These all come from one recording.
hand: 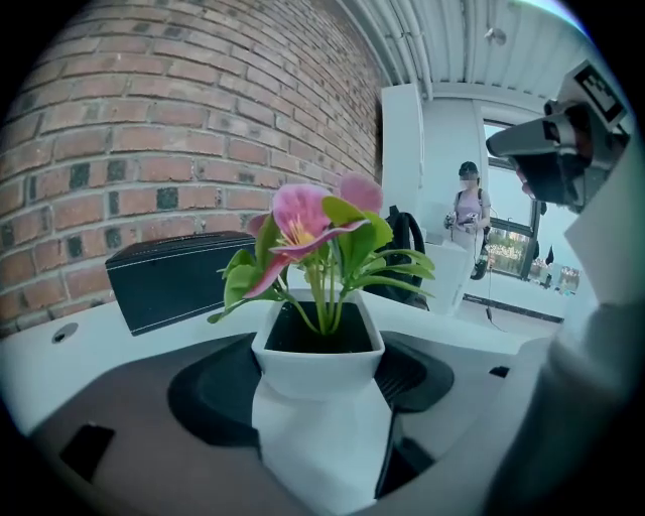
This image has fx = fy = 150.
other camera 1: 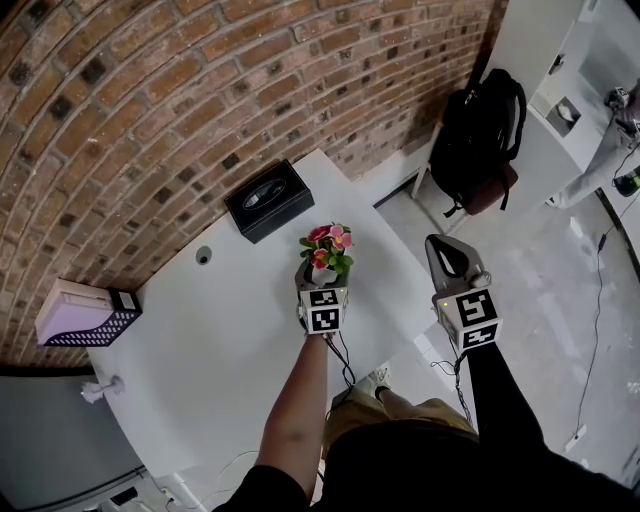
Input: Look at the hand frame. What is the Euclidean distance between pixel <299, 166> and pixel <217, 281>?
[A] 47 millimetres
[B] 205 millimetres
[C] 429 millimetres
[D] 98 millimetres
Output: [C]
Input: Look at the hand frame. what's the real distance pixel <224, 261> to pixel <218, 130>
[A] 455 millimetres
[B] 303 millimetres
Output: [B]
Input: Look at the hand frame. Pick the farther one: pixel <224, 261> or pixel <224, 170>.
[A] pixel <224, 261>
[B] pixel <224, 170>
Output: [B]
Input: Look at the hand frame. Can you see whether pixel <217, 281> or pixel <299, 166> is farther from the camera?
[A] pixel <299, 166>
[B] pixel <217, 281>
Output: [A]
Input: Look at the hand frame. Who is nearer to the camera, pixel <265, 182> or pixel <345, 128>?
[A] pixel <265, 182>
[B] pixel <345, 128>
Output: [A]
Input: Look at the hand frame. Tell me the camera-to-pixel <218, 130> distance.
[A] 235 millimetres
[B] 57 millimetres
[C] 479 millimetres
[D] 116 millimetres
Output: [A]
